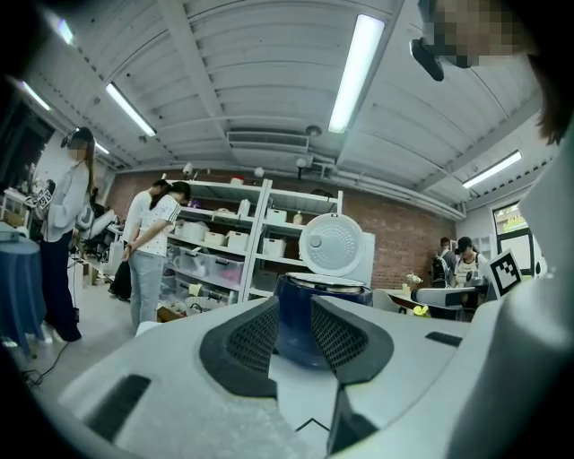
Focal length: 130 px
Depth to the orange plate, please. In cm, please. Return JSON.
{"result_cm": null}

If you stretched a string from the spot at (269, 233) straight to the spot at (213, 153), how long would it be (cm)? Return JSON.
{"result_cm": 220}

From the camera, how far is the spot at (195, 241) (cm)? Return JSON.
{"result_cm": 155}

